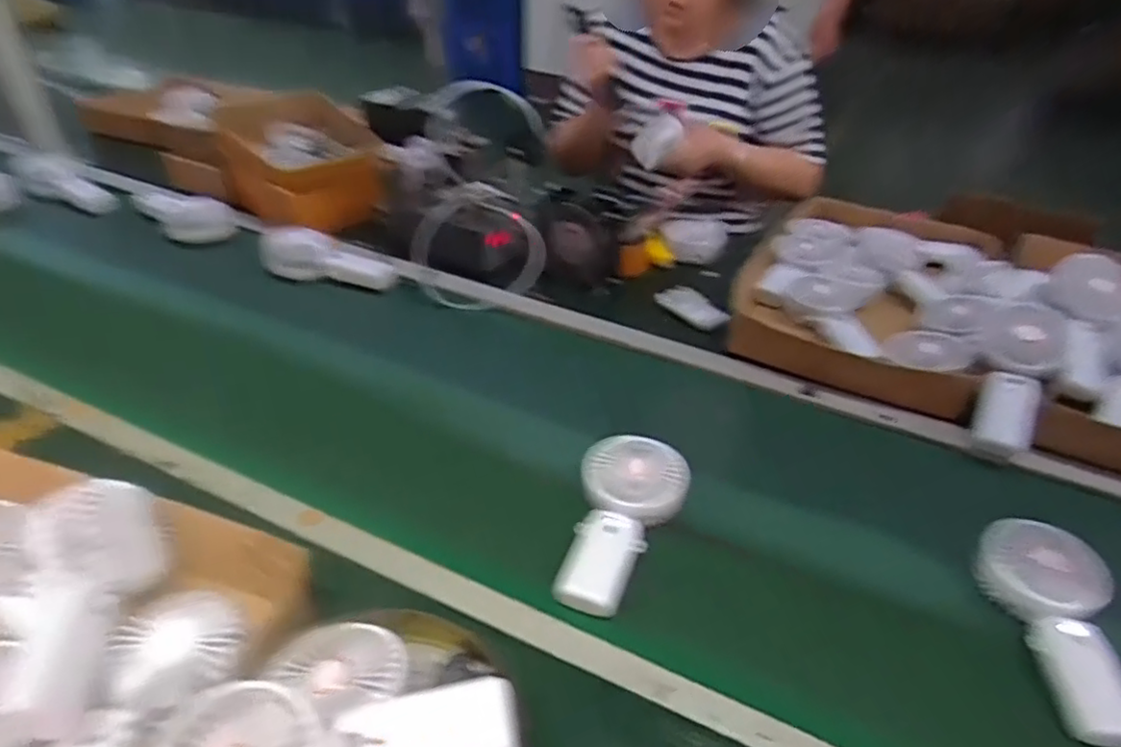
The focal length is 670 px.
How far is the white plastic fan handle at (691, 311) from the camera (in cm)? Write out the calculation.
Edge pixels: (664, 290), (722, 326)
Actual size: about 9.5 cm
Apparent size = sqrt((722 - 664)^2 + (326 - 290)^2) = 68 px
Distance from the camera = focal length * actual size / apparent size = 670 * 9.5 / 68 = 93.6 cm
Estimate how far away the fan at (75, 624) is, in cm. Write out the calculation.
Edge pixels: (90, 478), (63, 737)
Actual size: about 17.9 cm
Apparent size = sqrt((90 - 63)^2 + (737 - 478)^2) = 260 px
Distance from the camera = focal length * actual size / apparent size = 670 * 17.9 / 260 = 46.1 cm
